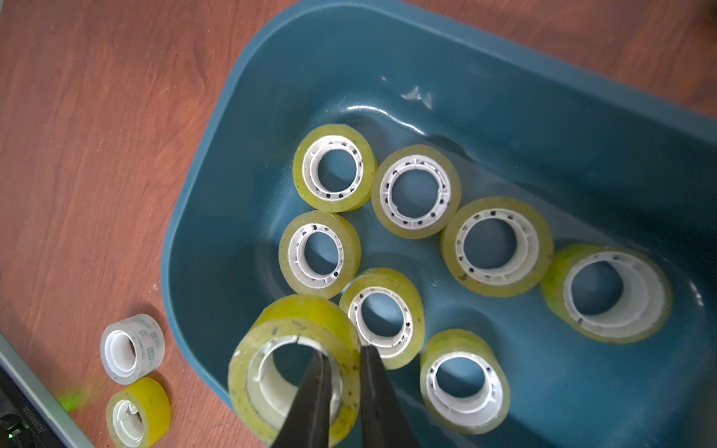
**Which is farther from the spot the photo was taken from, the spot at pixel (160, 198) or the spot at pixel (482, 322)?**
spot at pixel (160, 198)

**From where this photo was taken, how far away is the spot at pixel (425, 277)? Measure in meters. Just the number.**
0.148

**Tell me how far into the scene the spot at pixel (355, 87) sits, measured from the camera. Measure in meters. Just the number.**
0.143

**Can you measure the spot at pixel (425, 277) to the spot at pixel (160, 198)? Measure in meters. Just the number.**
0.212

